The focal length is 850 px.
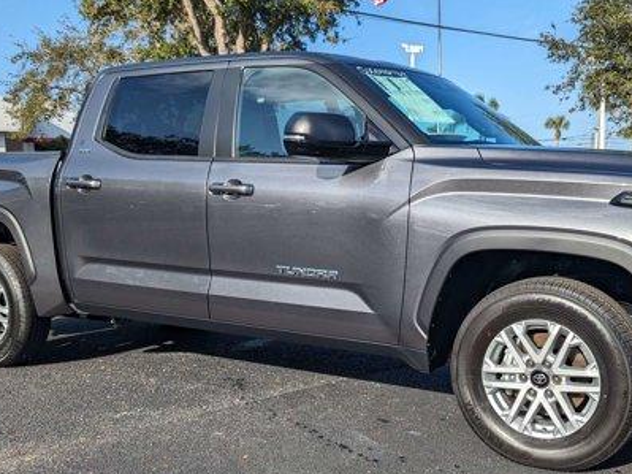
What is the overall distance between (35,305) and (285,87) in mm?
2202

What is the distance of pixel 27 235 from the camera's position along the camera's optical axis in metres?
5.44

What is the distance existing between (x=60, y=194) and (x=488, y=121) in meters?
2.62

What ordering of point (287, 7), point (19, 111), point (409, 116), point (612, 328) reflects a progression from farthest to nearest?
point (19, 111), point (287, 7), point (409, 116), point (612, 328)

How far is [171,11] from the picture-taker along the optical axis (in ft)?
60.3

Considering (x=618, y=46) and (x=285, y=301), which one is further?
(x=618, y=46)

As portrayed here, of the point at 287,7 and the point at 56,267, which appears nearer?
the point at 56,267

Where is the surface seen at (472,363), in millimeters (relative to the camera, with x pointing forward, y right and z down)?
(3916, 733, 592)

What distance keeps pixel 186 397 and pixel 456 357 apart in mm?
1795

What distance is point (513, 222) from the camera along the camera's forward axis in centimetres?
373

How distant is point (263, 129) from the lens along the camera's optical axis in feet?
15.3

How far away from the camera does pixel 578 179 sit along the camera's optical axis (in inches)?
143

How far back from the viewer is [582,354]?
147 inches

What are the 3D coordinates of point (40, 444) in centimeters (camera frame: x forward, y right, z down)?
(421, -136, 102)

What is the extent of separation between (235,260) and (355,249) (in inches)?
30.1

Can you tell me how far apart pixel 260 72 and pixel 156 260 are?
1222 millimetres

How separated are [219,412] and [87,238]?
4.51ft

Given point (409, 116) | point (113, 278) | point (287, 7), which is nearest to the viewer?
point (409, 116)

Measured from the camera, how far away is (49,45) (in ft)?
97.9

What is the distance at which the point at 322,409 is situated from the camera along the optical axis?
185 inches

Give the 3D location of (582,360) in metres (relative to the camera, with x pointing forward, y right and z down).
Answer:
(3.73, 1.19, 0.55)

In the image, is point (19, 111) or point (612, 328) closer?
point (612, 328)

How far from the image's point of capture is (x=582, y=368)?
145 inches
